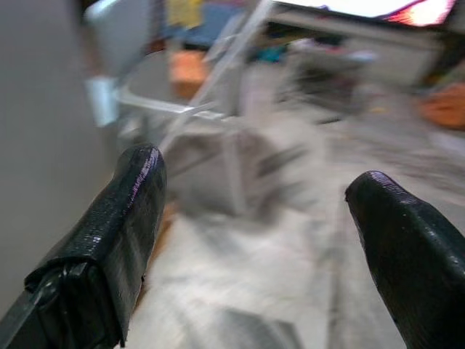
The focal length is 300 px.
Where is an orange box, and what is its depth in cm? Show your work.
Location: (187, 68)
Edge pixels: (170, 74), (208, 74)
Apparent size = 208 - 170 = 38 px
Actual size ≈ 10.6 cm
Depth = focal length * actual size / apparent size = 300 * 10.6 / 38 = 83.7 cm
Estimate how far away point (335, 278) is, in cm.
91.0
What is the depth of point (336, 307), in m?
0.847
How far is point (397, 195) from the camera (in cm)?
8.2
